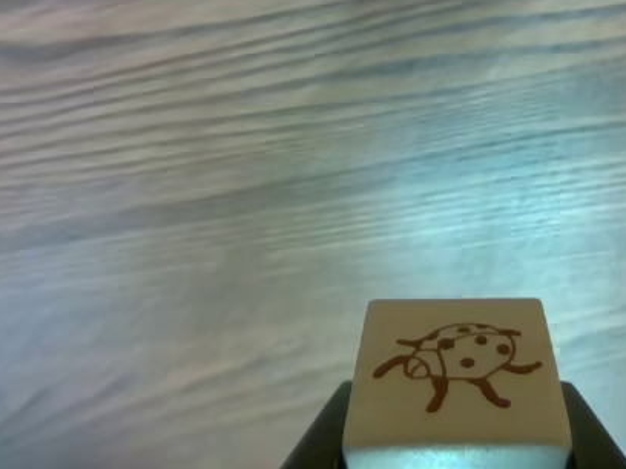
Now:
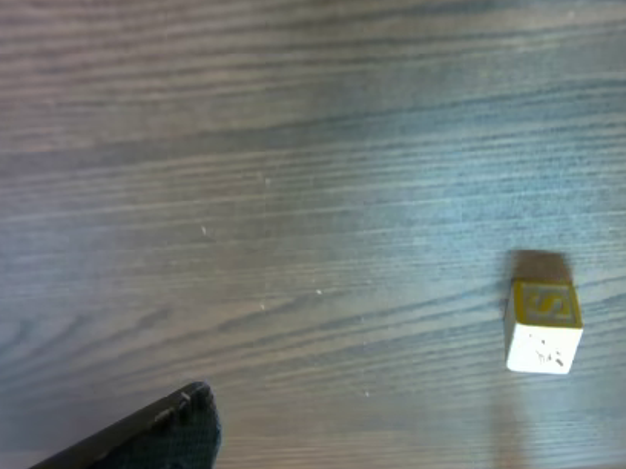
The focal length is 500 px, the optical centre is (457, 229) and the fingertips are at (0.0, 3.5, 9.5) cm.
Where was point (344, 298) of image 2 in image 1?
[303, 354]
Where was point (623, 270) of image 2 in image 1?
[586, 310]
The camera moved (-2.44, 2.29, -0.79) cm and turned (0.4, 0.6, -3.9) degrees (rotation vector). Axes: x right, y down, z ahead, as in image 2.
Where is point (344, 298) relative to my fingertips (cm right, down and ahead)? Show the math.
In image 1: (303, 354)
Lens distortion: small
With the camera's turn undone = (303, 354) rotated by (-0.4, -0.6, 3.9) degrees = (289, 347)
Shift in x = 289 - 344 = -55 px
Pixels from centre = 289 - 457 = -168 px
Depth = (focal length * move right - pixels from centre * move ahead) / shift = (500 * (-2.44) - (-168) * (-0.79)) / (-55) = (-1220 - 132.72) / (-55) = -1352.72 / (-55) = 24.6 cm
Right of the camera = (x - centre x) * depth / focal length = (344 - 457) * 24.6 / 500 = -5.6 cm
Down from the camera = (y - centre y) * depth / focal length = (298 - 229) * 24.6 / 500 = 3.4 cm
Offset = (right, down, depth) - fingertips = (-5.6, 3.4, 24.6) - (0.0, 3.5, 9.5) = (-5.6, -0.1, 15.1) cm
Between the fingers? no
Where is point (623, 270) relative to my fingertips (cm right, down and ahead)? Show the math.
In image 1: (586, 310)
Lens distortion: small
With the camera's turn undone = (586, 310) rotated by (-0.4, -0.6, 3.9) degrees = (575, 322)
Shift in y = 322 - 270 = 52 px
Pixels from centre = 322 - 229 = 93 px
Depth = (focal length * move down - pixels from centre * move ahead) / shift = (500 * 2.29 - 93 * (-0.79)) / 52 = (1145 - (-73.47)) / 52 = 1218.47 / 52 = 23.4 cm
Right of the camera = (x - centre x) * depth / focal length = (623 - 457) * 23.4 / 500 = 7.8 cm
Down from the camera = (y - centre y) * depth / focal length = (270 - 229) * 23.4 / 500 = 1.9 cm
Offset = (right, down, depth) - fingertips = (7.8, 1.9, 23.4) - (0.0, 3.5, 9.5) = (7.8, -1.6, 13.9) cm
Between the fingers? no
